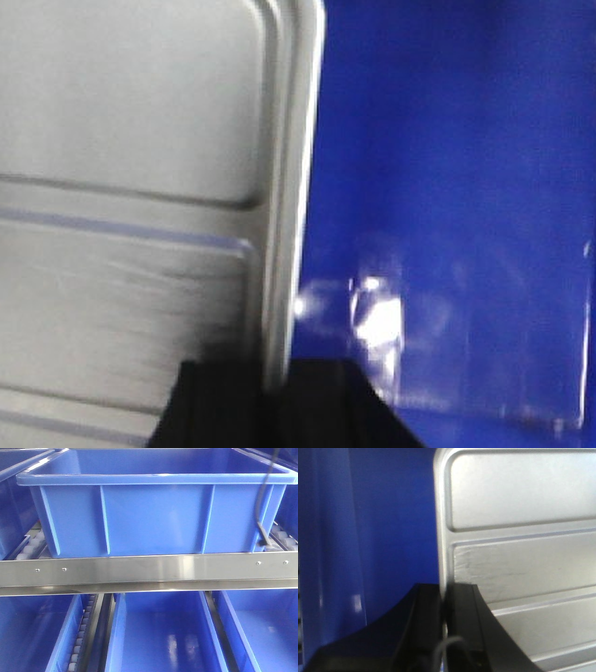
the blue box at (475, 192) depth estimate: 0.338 meters.
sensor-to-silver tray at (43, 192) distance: 0.121 meters.
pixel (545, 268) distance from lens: 0.333 meters.
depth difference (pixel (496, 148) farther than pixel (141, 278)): 0.221 meters.
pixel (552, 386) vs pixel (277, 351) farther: Pixel (552, 386).
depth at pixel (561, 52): 0.351 meters.
